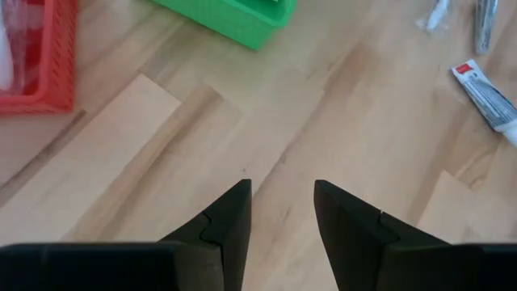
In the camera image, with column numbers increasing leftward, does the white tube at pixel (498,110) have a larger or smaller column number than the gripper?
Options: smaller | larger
smaller

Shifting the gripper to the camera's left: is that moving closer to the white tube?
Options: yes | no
no

